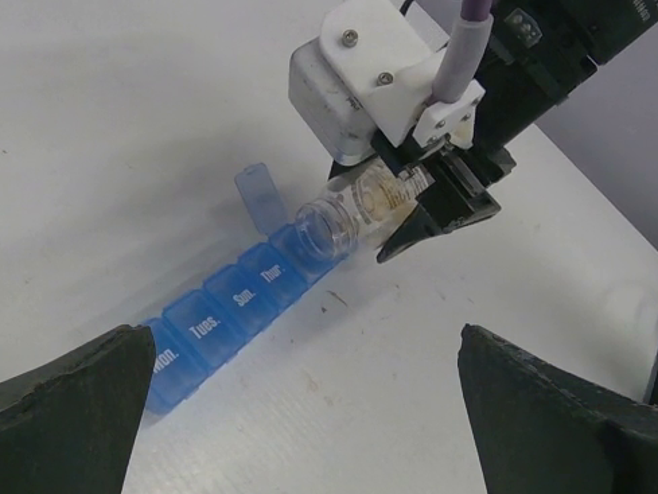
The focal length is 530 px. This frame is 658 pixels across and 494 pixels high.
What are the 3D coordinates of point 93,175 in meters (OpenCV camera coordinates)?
(-0.136, -0.041, 0.299)

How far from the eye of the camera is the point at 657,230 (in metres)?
0.708

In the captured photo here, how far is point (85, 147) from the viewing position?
309 millimetres

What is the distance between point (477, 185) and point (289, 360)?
14.1cm

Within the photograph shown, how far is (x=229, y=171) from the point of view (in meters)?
0.360

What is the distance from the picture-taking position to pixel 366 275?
0.371 m

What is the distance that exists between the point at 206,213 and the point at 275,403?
0.412 feet

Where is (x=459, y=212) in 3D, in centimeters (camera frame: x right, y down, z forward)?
(5.5, -1.5, 22.8)

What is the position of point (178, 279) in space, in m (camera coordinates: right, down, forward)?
(-0.084, 0.018, 0.289)

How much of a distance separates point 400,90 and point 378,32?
0.026m

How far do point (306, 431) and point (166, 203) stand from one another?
0.512ft

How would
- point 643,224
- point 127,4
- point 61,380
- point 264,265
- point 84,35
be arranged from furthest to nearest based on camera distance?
point 643,224 > point 127,4 > point 84,35 > point 264,265 > point 61,380

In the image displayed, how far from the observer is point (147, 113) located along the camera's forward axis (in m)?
0.351

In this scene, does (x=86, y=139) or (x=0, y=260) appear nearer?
(x=0, y=260)

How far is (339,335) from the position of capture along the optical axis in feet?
1.071

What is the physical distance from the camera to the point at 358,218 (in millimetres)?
312

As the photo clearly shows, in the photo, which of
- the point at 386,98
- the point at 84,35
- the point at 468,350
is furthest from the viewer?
the point at 84,35

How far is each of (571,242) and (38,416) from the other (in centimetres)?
56.6

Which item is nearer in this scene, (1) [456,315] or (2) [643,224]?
(1) [456,315]

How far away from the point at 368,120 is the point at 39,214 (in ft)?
0.613

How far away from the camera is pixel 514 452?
10.8cm

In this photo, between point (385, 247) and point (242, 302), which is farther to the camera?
point (385, 247)

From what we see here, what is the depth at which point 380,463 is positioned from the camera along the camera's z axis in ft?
0.945
